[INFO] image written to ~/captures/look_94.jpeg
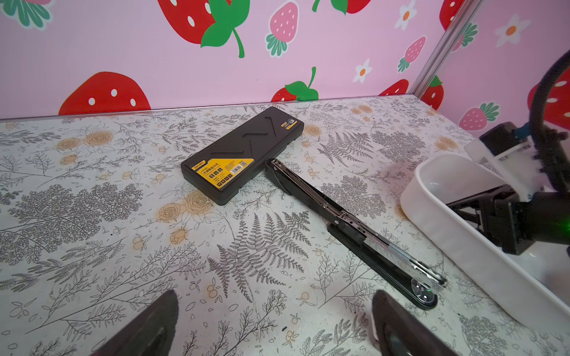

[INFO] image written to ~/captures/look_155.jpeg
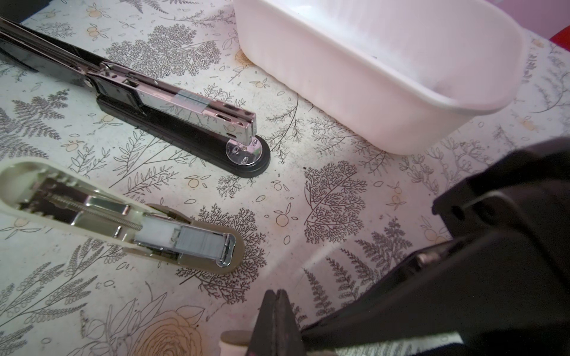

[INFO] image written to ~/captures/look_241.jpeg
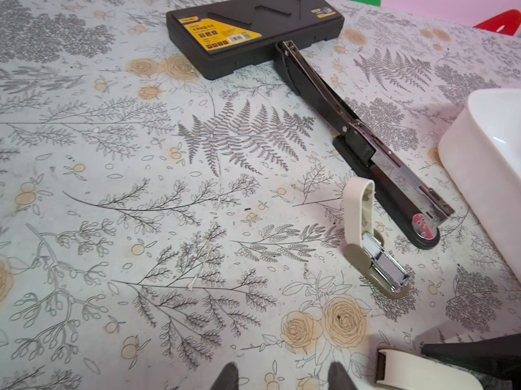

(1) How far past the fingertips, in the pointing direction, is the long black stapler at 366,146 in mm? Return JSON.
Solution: {"answer_mm": 221}
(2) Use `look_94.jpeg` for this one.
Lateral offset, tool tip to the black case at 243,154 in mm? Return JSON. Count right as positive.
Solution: {"right_mm": -52}
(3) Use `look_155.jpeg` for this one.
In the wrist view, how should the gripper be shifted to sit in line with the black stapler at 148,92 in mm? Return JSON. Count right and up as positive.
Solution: {"right_mm": -93, "up_mm": 80}
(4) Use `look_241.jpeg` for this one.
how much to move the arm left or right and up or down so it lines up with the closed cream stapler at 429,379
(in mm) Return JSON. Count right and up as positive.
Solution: {"right_mm": 100, "up_mm": -78}
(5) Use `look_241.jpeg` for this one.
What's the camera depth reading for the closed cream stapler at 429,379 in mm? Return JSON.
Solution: {"answer_mm": 177}
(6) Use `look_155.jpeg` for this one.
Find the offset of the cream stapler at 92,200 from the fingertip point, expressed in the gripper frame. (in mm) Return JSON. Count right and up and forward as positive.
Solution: {"right_mm": -89, "up_mm": 38, "forward_mm": 24}
